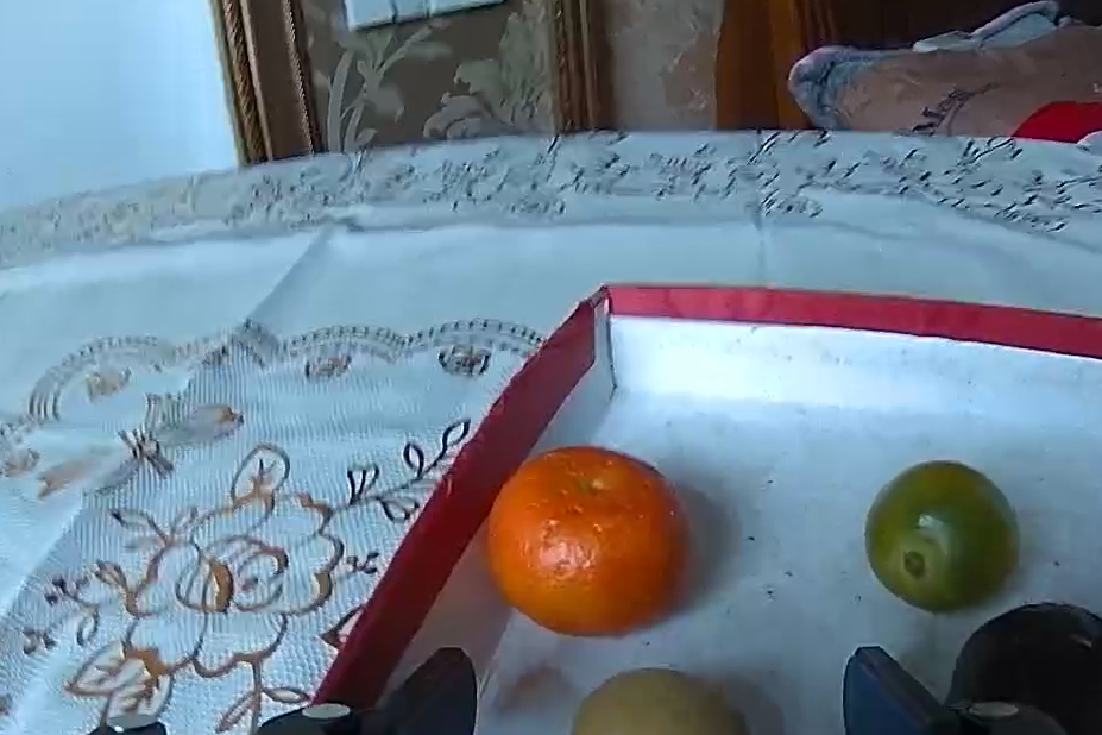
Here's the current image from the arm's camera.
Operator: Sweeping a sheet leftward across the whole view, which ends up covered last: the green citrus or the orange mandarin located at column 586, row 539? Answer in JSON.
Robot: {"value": "the orange mandarin"}
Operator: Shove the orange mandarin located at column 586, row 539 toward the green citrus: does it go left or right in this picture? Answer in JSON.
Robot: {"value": "right"}
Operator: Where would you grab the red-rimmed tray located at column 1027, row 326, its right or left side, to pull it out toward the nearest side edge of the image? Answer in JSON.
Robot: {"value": "right"}
